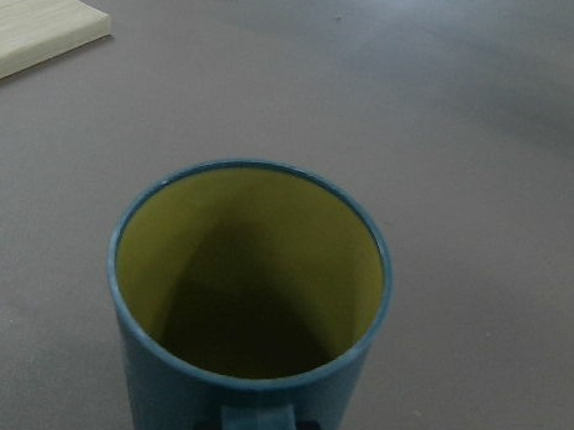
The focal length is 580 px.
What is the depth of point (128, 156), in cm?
35.6
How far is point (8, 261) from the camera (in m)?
0.282
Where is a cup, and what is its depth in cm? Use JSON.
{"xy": [234, 355], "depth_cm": 22.8}
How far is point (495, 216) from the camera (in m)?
0.351
